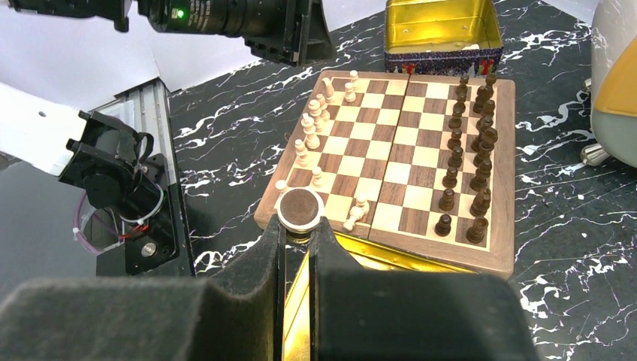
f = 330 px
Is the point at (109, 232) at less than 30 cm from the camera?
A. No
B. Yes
A. No
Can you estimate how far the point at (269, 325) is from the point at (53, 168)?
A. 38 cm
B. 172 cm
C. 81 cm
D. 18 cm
A. 38 cm
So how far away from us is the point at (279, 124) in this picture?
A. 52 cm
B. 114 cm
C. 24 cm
A. 52 cm
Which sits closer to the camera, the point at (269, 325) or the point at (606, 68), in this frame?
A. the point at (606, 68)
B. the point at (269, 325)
B. the point at (269, 325)
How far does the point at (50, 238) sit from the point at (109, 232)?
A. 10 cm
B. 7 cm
A. 10 cm
